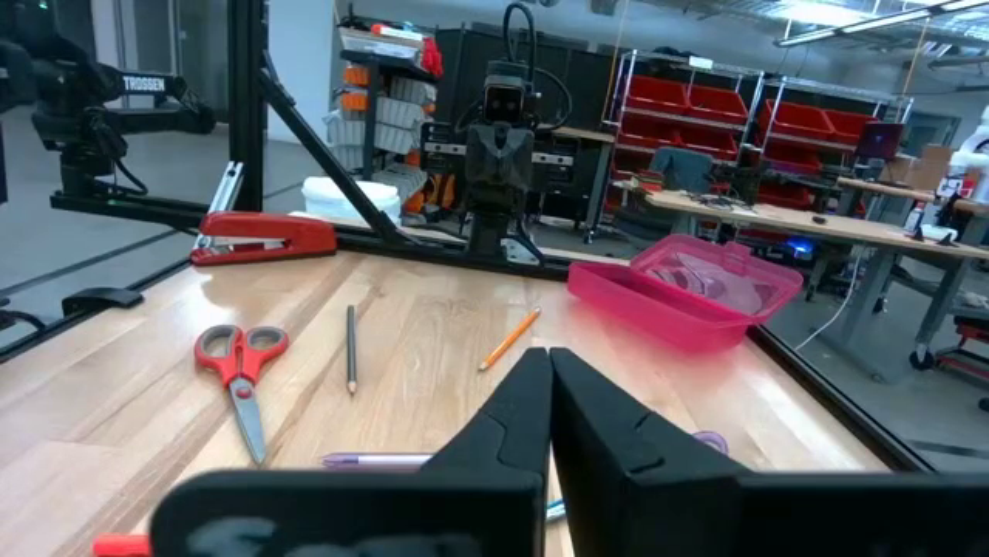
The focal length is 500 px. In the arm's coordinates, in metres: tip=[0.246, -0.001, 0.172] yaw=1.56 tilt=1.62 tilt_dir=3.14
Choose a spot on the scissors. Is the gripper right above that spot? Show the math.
Scissors: pixel (255, 347)
Where the gripper would land: below the picture
Offset right in the picture ≈ -0.205 m
Offset up in the picture ≈ 0.310 m
Picture right, in the arm's axes = (cos(yaw), sin(yaw)) = (cos(1.56), sin(1.56)) = (0.011, 1.000)
Picture up, in the arm's axes = (-sin(yaw), cos(yaw)) = (-1.000, 0.011)
Move = offset right × picture right + offset up × picture up = -0.205 × (0.011, 1.000) + 0.310 × (-1.000, 0.011) = (-0.312, -0.202) m
Target = tip + move = (0.246, -0.001) + (-0.312, -0.202) = (-0.066, -0.203) m
Distance to move = √((-0.312)² + (-0.202)²) = 0.372 m
Lined up (within 0.02 m)? 0.372 ≥ 0.02, so no
